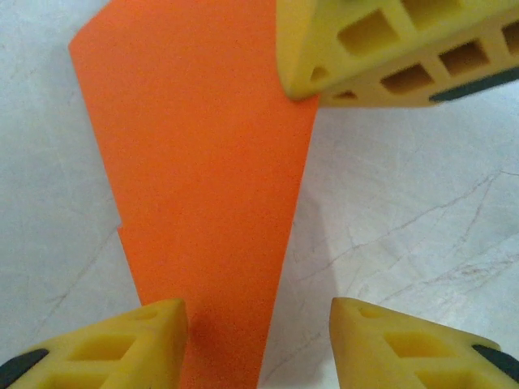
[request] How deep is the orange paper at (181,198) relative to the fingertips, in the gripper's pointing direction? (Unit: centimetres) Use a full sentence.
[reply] Looking down the gripper's axis, the fingertips are behind the orange paper at (181,198) by 4.1 cm.
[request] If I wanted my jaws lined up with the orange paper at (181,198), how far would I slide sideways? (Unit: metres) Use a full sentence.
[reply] Measured left/right from the fingertips, the orange paper at (181,198) sits 0.029 m left.
